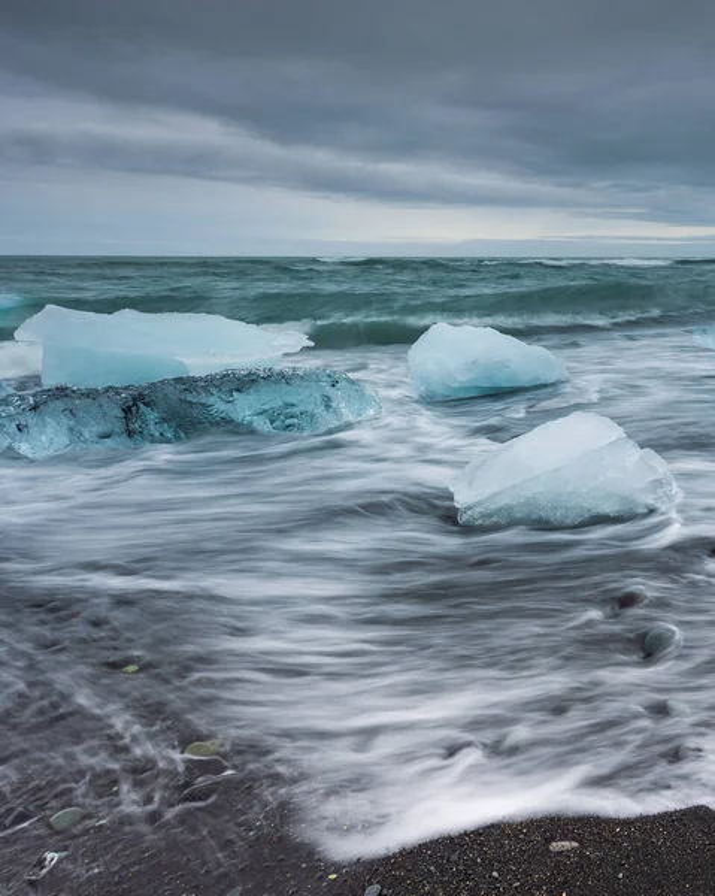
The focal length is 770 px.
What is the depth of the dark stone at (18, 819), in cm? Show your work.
Edges: (0, 824), (36, 813)
True size ≈ 8.8 cm
Size in pixels = √((36 − 0)² + (824 − 813)²) = 38 px
Depth = focal length × true size / size in pixels = 770 × 8.8 / 38 = 178.3 cm
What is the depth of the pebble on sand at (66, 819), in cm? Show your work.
Edges: (50, 827), (83, 810)
True size ≈ 8.5 cm
Size in pixels = √((83 − 50)² + (827 − 810)²) = 37 px
Depth = focal length × true size / size in pixels = 770 × 8.5 / 37 = 176.9 cm
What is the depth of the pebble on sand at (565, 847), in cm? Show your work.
Edges: (548, 847), (579, 845)
True size ≈ 6.4 cm
Size in pixels = √((579 − 548)² + (847 − 845)²) = 31 px
Depth = focal length × true size / size in pixels = 770 × 6.4 / 31 = 159.0 cm
